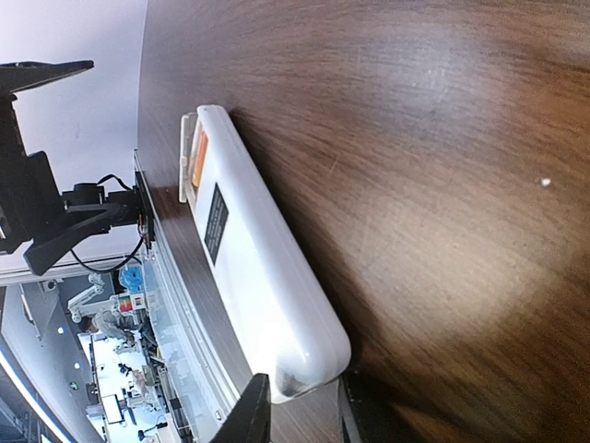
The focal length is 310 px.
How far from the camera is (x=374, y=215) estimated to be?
0.078 m

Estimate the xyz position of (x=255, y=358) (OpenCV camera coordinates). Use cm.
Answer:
(-1.6, 5.1, 10.6)

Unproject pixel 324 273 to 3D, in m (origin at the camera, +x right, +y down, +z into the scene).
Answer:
(0.008, 0.017, 0.098)

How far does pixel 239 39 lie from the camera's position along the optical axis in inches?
5.15

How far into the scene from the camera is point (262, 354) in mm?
99

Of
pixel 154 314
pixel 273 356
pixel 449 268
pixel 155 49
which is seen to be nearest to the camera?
pixel 449 268

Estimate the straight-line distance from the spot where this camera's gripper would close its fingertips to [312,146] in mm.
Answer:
77

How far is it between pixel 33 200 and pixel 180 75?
15.4 centimetres

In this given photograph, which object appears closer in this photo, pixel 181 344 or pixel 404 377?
pixel 404 377

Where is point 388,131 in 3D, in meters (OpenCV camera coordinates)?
(0.021, -0.021, 0.070)

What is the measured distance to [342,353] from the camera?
8.0 centimetres

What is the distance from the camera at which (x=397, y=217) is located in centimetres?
7.2

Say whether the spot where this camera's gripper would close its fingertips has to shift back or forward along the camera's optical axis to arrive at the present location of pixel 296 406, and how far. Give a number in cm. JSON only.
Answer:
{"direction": "forward", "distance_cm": 3.6}

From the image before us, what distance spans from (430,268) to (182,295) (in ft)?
1.004

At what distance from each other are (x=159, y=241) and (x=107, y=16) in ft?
1.550

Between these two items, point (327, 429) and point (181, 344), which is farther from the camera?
point (181, 344)

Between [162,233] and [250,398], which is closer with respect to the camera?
[250,398]

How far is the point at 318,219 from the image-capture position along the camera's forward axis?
9.7cm

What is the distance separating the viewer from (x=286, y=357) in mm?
85

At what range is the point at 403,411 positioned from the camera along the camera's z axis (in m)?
0.074

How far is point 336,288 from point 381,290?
0.018 metres

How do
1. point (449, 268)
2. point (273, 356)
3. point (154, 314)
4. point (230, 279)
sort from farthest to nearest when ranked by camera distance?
point (154, 314), point (230, 279), point (273, 356), point (449, 268)

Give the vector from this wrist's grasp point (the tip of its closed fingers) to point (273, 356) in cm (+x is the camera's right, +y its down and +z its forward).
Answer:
(-1.0, -1.1, 0.0)

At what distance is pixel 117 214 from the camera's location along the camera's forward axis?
187 millimetres

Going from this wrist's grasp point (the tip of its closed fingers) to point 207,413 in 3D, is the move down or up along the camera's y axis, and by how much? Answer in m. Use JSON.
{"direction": "down", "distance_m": 0.175}

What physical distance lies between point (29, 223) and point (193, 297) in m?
0.157

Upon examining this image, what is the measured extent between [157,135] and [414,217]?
0.357 meters
